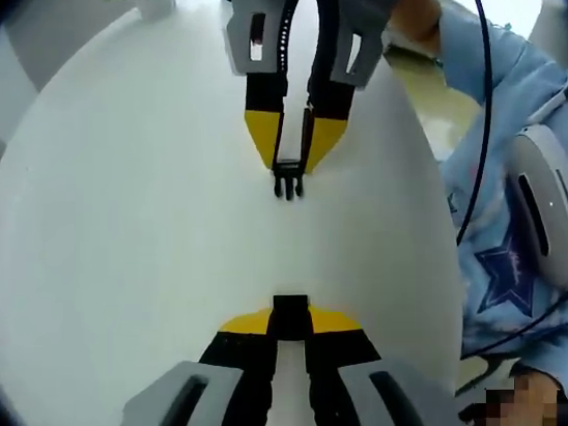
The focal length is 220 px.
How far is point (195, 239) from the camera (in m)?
0.14
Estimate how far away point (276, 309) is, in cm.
11.5
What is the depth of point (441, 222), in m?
0.14
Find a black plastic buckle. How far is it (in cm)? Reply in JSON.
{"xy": [289, 170], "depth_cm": 14.8}
